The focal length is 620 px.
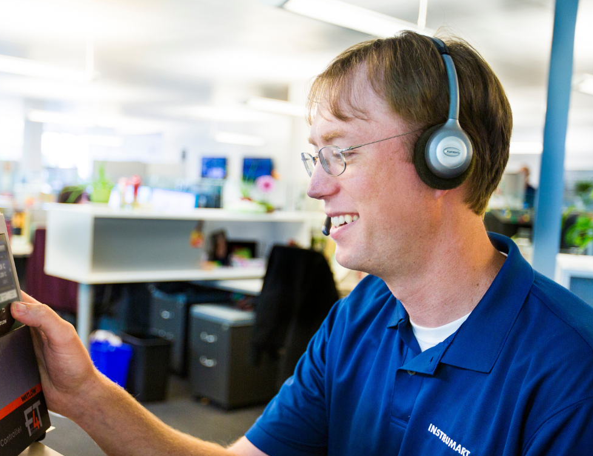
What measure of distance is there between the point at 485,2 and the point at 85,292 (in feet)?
11.0

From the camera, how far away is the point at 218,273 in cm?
408

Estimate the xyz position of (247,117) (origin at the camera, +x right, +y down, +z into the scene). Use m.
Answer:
(-0.87, -1.95, 10.96)

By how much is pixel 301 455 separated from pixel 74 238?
2921mm

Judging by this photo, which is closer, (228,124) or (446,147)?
(446,147)

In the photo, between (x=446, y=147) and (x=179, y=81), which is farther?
(x=179, y=81)

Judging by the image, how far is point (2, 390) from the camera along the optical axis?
2.19 ft

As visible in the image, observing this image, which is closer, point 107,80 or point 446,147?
point 446,147

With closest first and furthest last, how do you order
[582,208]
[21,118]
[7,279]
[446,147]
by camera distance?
[7,279] < [446,147] < [582,208] < [21,118]

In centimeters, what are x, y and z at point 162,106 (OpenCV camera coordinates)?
(-231, -208, 1057)

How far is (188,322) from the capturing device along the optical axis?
3940 mm

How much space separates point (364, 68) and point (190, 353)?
3238 millimetres

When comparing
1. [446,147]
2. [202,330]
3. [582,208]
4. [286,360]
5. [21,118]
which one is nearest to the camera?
[446,147]

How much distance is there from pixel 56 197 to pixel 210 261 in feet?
11.0

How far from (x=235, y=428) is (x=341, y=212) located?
251 centimetres

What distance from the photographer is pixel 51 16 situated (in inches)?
215

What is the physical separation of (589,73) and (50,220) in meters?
5.60

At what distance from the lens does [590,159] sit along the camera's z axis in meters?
10.8

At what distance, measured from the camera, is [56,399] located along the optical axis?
783 mm

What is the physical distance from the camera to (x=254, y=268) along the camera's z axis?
4.39 metres

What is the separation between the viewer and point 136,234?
3.81 metres

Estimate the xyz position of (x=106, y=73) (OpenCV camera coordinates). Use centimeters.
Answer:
(-245, -199, 793)

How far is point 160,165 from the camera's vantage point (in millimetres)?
8452
